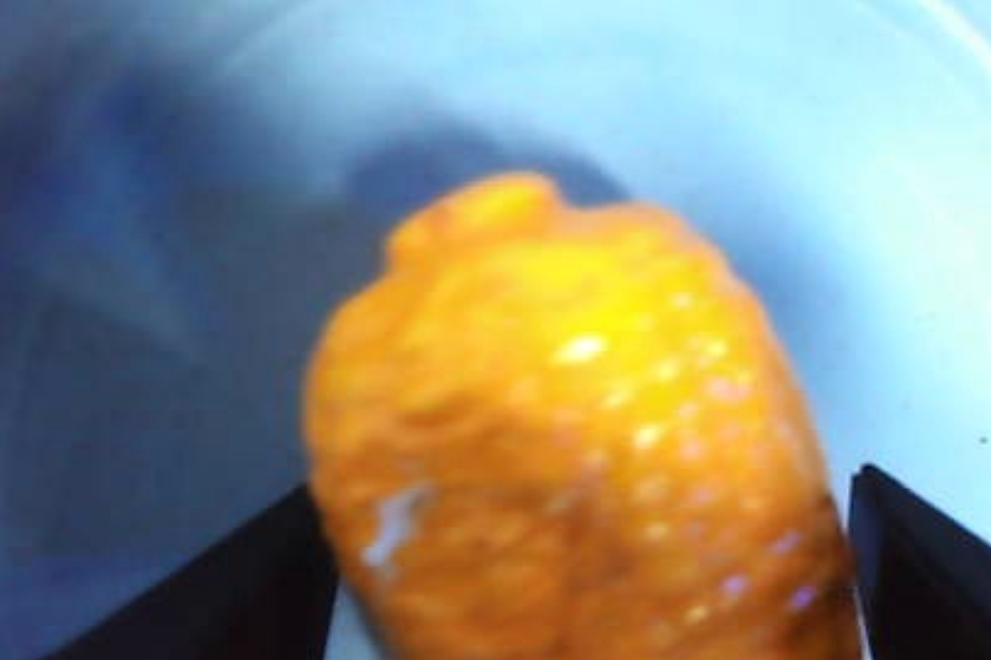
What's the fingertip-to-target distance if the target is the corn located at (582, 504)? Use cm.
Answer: 2.3
